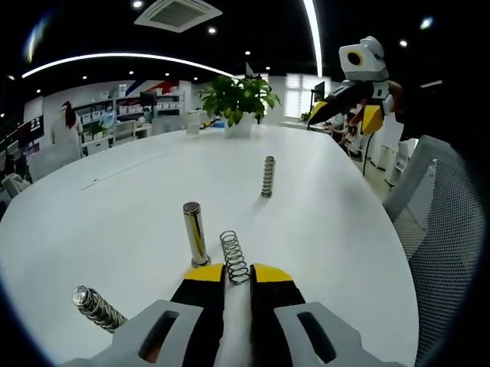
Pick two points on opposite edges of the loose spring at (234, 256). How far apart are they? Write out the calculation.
Physical span ~ 1.7 cm
Edges: (224, 259), (243, 255)
Span in pixels = sqrt((243 - 224)**2 + (259 - 255)**2) = 19 px
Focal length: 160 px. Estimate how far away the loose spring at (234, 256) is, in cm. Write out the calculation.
Depth = focal length * physical span / span in pixels = 160 * 1.7 / 19 = 14.3 cm
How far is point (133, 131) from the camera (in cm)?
234.9
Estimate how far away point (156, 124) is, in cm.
273.5
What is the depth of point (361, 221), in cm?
17.6
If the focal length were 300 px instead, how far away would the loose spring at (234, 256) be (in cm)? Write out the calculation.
Depth = focal length * physical span / span in pixels = 300 * 1.7 / 19 = 26.8 cm
